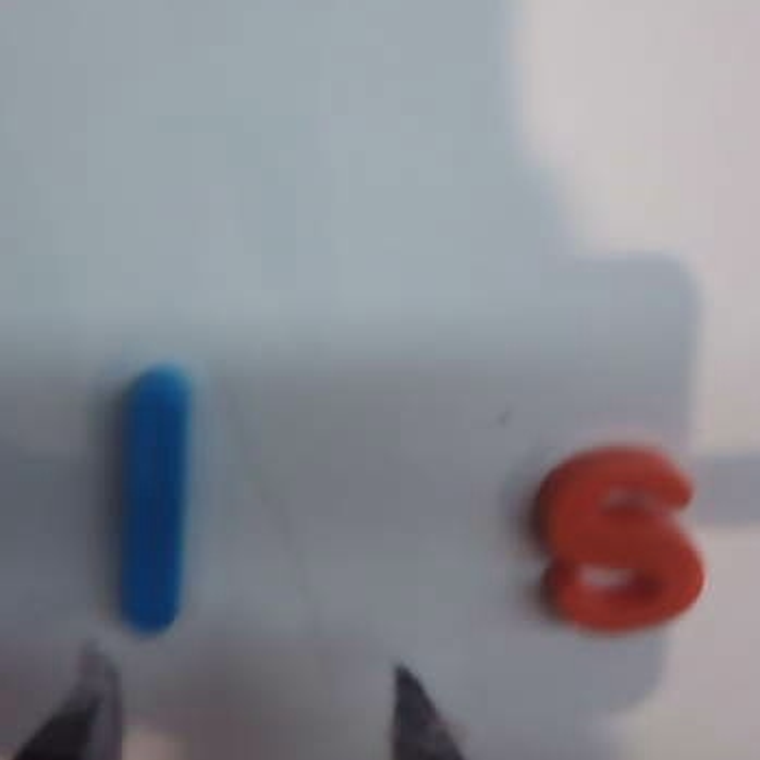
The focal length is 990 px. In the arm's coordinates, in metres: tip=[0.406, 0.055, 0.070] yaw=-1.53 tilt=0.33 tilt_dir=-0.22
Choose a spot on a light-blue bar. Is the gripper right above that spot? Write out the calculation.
Light-blue bar: pixel (151, 491)
Going straight down, the gripper lands at: (256, 536)
Gap right in the picture ≈ -0.013 m
Gap up in the picture ≈ 0.009 m
Picture right, in the arm's axes = (cos(yaw), sin(yaw)) = (cos(-1.53), sin(-1.53)) = (0.041, -0.999)
Picture up, in the arm's axes = (-sin(yaw), cos(yaw)) = (0.999, 0.041)
Move = gap right · picture right + gap up · picture up = -0.013 · (0.041, -0.999) + 0.009 · (0.999, 0.041) = (0.008, 0.013) m
Goal = tip + move = (0.406, 0.055) + (0.008, 0.013) = (0.414, 0.068) m
Length of the move = √(0.008² + 0.013²) = 0.015 m
Lined up (within 0.02 m)? 0.015 < 0.02, so yes
